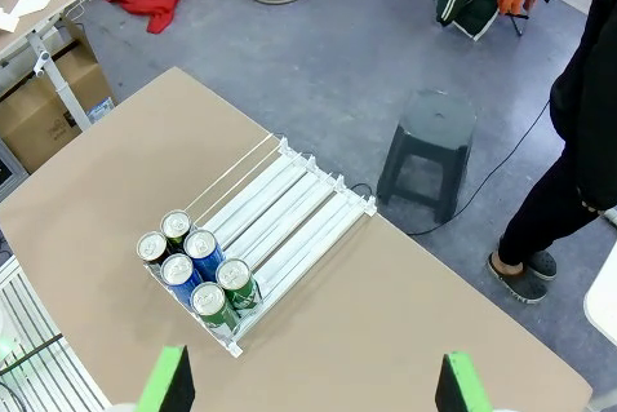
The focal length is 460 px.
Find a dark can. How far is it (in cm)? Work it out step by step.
Pixel: (181, 277)
Edge pixels: (171, 289), (196, 268)
Span in pixels = √((196 − 171)² + (289 − 268)²) = 33 px
Physical span ≈ 5.0 cm
Depth = focal length × physical span ÷ span in pixels = 460 × 5.0 ÷ 33 = 69.7 cm
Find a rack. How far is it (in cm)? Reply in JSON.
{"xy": [296, 209], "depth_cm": 88.3}
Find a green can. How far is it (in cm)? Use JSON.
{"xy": [235, 278], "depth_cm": 67.5}
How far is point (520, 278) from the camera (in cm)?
165.3
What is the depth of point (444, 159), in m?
1.572
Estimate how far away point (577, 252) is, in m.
1.773
